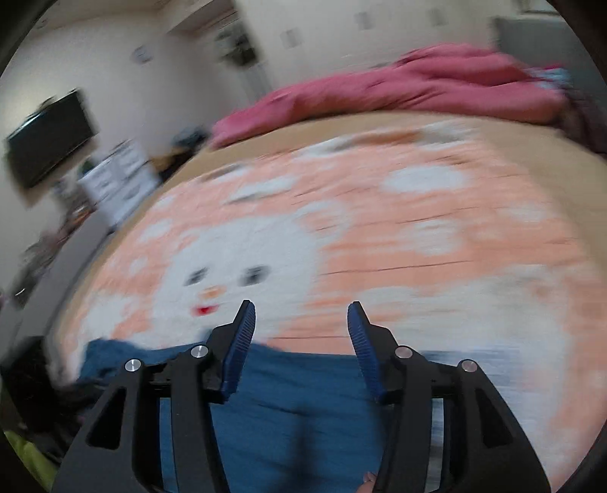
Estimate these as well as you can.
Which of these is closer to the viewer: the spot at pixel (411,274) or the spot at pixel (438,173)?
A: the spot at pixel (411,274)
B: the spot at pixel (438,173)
A
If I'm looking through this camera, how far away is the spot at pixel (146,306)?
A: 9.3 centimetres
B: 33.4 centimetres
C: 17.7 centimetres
B
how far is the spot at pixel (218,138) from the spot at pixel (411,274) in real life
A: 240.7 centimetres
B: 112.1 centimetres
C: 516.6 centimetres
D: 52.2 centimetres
B
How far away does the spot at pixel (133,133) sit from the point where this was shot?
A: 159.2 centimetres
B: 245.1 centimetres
A
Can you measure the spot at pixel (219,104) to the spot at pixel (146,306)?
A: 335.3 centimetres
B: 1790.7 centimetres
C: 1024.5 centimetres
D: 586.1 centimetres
A
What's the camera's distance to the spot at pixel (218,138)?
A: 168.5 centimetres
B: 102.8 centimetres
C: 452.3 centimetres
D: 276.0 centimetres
B
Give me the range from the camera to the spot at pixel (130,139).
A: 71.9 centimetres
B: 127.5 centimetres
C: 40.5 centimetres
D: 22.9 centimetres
B
